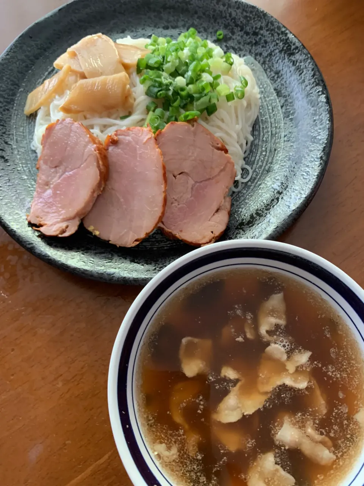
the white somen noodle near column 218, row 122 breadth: 16 cm
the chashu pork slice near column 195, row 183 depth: 41 cm
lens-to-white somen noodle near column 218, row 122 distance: 44 cm
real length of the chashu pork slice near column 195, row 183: 8 cm
